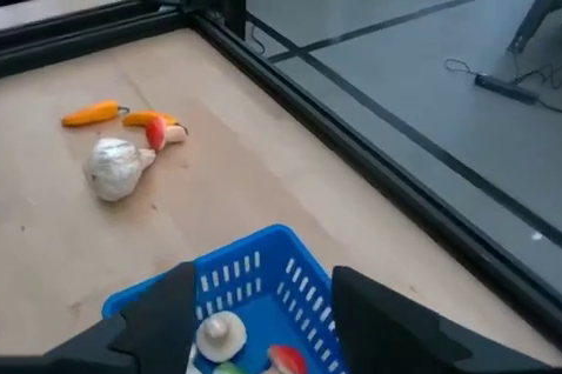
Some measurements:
Operator: gripper-frame offset to the red mushroom at x=286, y=372 (millimeters)? Roughly is fine. Leave out the unit. Count right and down and forward as positive.
Robot: [+18, +99, +69]
Operator: How much should the hand move up or down, in its own frame, to line up with the blue basket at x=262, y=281 (millimeters)? Roughly is fine. Leave out the unit. Use signs: + is down.
Robot: +71
Operator: depth of the blue basket
(Unit: millimeters) Roughly is fine. Leave out the unit.
Robot: 244
